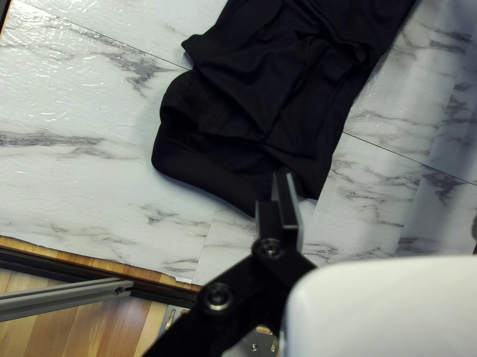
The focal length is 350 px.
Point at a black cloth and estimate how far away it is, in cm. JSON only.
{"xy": [286, 55], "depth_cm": 45.3}
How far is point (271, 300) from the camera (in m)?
0.104
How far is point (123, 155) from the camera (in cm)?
44.7
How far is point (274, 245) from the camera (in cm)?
10.4
